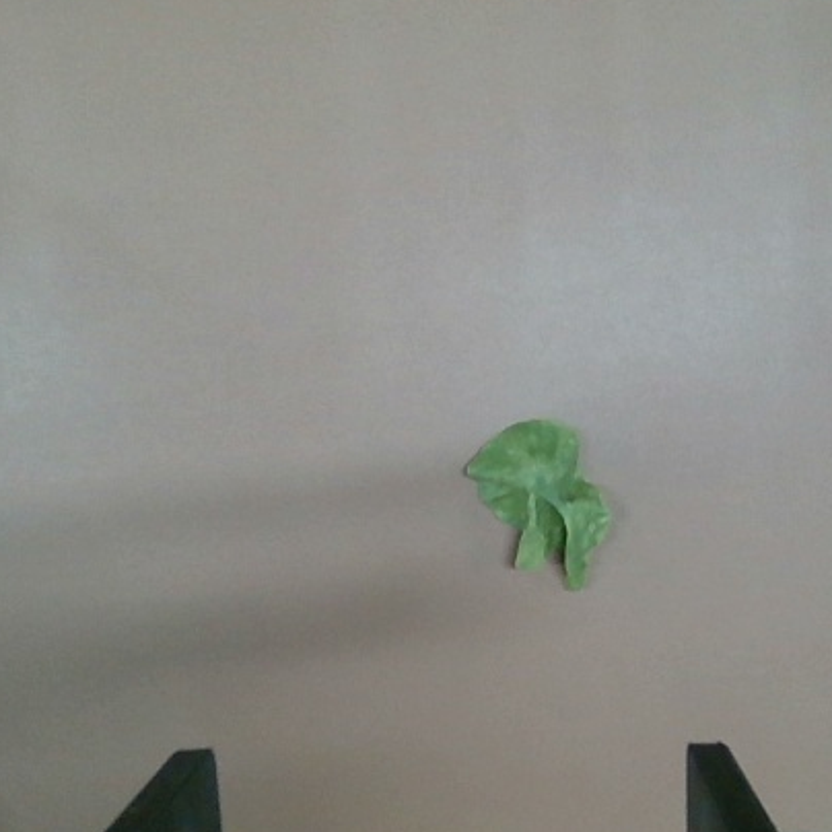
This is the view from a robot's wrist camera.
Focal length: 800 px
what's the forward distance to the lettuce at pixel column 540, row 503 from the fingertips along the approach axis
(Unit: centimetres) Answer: 41.7 centimetres
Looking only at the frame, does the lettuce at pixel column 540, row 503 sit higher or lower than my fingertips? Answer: higher
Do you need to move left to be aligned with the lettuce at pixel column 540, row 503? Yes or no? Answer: no
